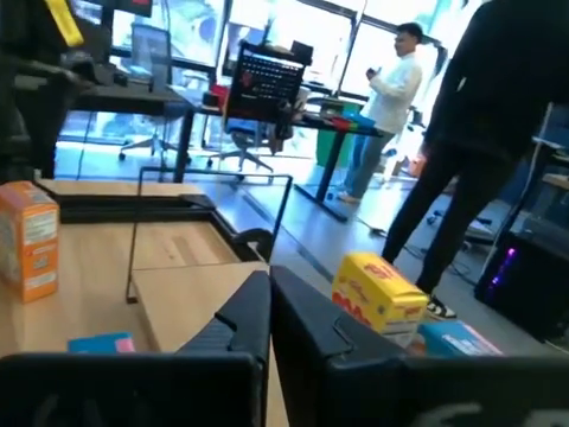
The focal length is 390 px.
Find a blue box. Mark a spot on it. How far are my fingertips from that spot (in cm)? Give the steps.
Where the fingertips would meet: at (270, 280), depth ~ 10.9 cm
Blue box: at (110, 343), depth ~ 26.4 cm
Forward = object depth - fingertip depth = 26.4 - 10.9 = 15.5 cm
Right of the fingertips ~ -9.5 cm
Down from the fingertips ~ 7.0 cm
Total distance = sqrt(forward**2 + right**2 + down**2) = sqrt(15.5**2 + (-9.5)**2 + 7.0**2) = 19.5 cm
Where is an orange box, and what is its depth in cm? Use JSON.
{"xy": [26, 211], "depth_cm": 40.6}
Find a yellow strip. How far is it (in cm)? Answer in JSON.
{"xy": [68, 18], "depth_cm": 35.4}
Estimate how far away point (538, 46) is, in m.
1.464
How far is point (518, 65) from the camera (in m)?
1.518
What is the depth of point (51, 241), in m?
0.441
